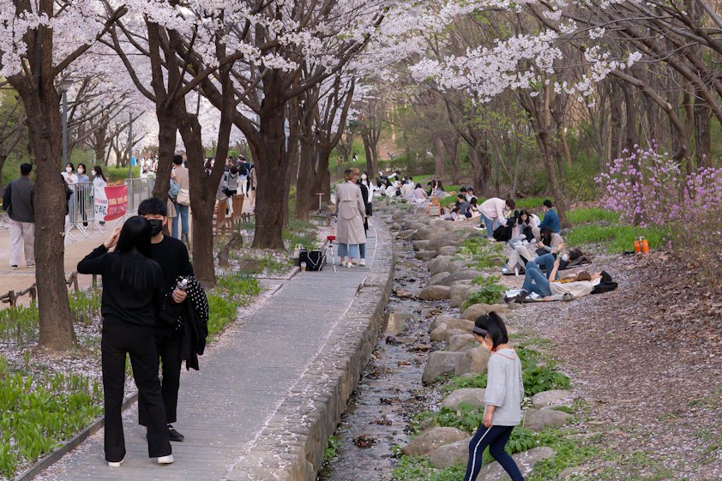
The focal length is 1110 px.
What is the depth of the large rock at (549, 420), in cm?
948.4
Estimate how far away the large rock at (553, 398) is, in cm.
1025.0
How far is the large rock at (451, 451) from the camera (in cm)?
933.6
